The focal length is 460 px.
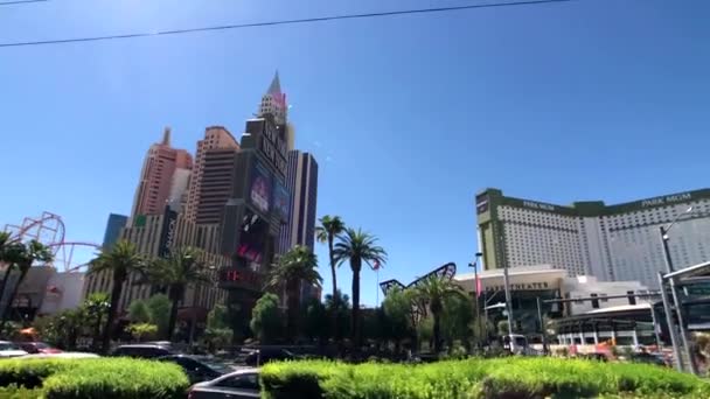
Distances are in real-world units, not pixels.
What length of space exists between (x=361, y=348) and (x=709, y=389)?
167 ft

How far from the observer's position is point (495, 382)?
7.25 meters

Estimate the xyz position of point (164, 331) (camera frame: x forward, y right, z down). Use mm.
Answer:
(73812, -30839, 21408)

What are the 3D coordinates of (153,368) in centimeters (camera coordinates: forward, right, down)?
(1145, -505, 423)

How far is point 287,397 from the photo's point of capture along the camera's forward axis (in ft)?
32.3

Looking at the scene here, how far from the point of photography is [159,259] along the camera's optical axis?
2379 inches

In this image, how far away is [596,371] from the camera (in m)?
8.17

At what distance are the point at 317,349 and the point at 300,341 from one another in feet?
46.0

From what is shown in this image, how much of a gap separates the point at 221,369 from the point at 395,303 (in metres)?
42.5

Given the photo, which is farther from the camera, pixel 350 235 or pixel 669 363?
pixel 350 235

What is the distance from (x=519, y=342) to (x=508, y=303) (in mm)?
35951

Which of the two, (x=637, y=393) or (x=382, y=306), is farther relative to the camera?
(x=382, y=306)

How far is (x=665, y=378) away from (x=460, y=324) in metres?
53.5

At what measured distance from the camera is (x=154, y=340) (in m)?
72.1

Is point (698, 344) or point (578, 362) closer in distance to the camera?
point (578, 362)

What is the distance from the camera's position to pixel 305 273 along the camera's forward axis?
5584 cm

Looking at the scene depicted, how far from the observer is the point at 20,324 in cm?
7119

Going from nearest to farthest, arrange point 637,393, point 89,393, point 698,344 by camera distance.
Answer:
point 637,393 < point 89,393 < point 698,344

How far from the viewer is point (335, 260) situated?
52094 mm

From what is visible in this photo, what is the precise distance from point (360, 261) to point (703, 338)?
3040 centimetres

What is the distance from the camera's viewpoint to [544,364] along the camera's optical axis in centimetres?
802

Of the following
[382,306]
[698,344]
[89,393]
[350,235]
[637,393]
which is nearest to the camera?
[637,393]

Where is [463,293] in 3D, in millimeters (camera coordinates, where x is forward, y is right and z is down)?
(58719, 13879, 12079)
